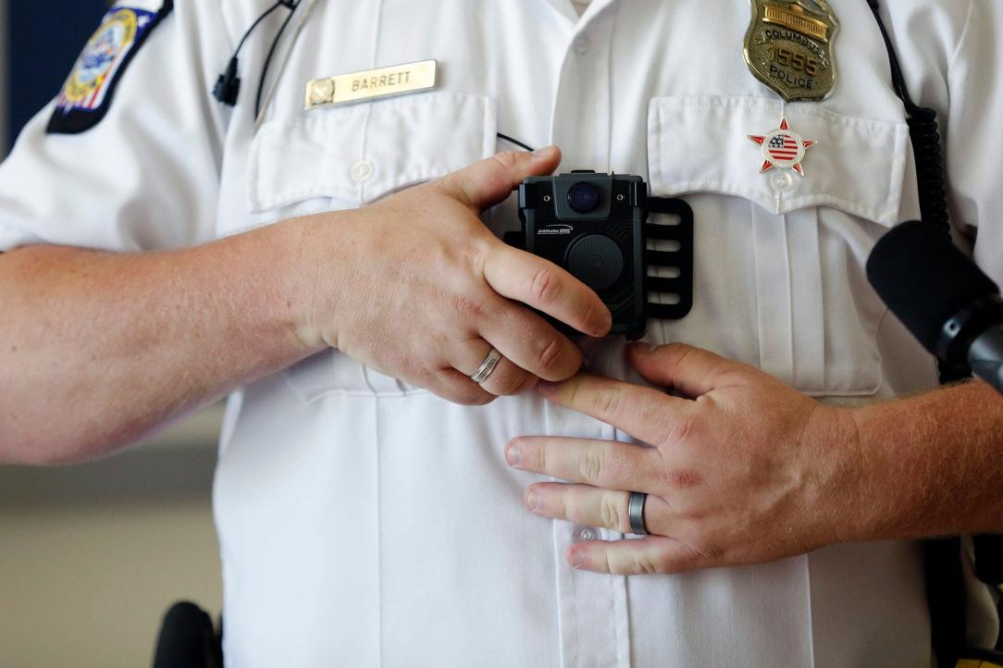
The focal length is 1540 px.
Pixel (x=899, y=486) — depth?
78.6 centimetres
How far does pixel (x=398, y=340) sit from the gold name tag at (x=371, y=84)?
16.4 centimetres
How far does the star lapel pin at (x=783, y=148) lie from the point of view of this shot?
84.1 centimetres
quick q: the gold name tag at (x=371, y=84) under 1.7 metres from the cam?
yes
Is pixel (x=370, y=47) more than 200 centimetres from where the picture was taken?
no
